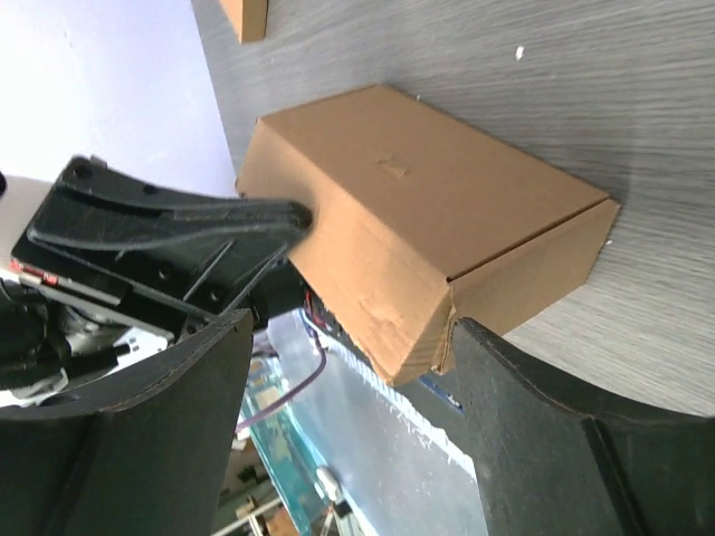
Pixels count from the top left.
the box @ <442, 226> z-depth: 17.1 centimeters
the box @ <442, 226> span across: 11.9 centimeters
